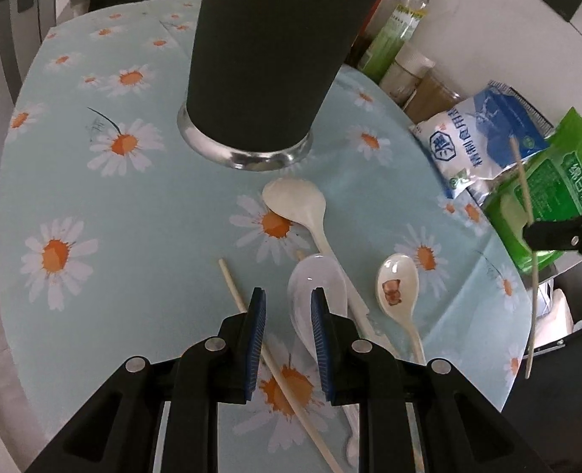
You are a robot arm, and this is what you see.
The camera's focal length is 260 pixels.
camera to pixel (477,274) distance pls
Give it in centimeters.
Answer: 22.3 centimeters or so.
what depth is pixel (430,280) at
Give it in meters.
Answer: Somewhere near 0.196 meters.
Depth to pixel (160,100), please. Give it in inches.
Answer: Somewhere near 7.7 inches.
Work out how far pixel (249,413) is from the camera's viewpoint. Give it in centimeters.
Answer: About 11.4 centimeters from the camera.
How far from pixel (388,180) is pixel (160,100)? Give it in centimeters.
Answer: I get 22.7 centimeters.
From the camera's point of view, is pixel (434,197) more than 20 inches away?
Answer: No.
